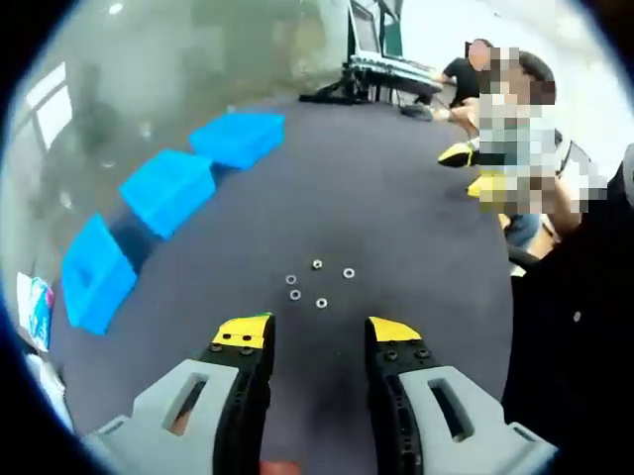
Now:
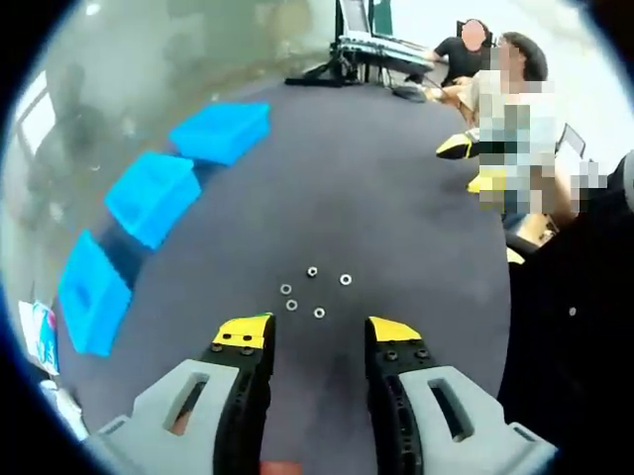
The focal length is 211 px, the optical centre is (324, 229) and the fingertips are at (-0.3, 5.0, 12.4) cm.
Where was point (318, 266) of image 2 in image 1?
[323, 259]
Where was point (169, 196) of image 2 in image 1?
[185, 189]
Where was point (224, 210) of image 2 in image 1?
[237, 208]
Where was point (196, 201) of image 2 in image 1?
[210, 198]
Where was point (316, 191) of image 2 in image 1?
[325, 196]
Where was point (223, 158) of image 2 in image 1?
[237, 162]
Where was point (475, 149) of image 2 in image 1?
[475, 158]
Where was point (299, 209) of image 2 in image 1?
[308, 210]
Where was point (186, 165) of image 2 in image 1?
[204, 162]
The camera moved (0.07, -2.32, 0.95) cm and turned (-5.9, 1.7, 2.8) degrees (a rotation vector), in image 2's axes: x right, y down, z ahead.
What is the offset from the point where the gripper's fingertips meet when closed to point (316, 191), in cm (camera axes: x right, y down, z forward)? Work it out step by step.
Match in image 1: (325, 196)
Lens distortion: small
Corrected for the turn = (325, 196) rotated by (5.9, -1.7, -2.8) degrees = (317, 173)
Disparity in y = 173 - 191 = -18 px
Pixels from centre = 173 - 229 = -56 px
Depth = (focal length * move down - pixels from centre * move ahead) / disparity = (211 * (-2.32) - (-56) * 0.95) / (-18) = (-489.52 - (-53.2)) / (-18) = -436.32 / (-18) = 24.2 cm
Right of the camera = (x - centre x) * depth / focal length = (316 - 324) * 24.2 / 211 = -0.9 cm
Down from the camera = (y - centre y) * depth / focal length = (191 - 229) * 24.2 / 211 = -4.4 cm
Offset = (right, down, depth) - fingertips = (-0.9, -4.4, 24.2) - (-0.3, 5.0, 12.4) = (-0.6, -9.4, 11.8) cm
Is that point where the fingertips would close? no
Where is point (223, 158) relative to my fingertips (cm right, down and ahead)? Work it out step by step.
Match in image 1: (237, 162)
Lens distortion: too large to triangulate
Depth: about 28.2 cm
Right of the camera: about -15.4 cm
Down from the camera: about -10.7 cm
Offset = (right, down, depth) - fingertips = (-15.4, -10.7, 28.2) - (-0.3, 5.0, 12.4) = (-15.1, -15.7, 15.8) cm
Is that point where the fingertips would close? no
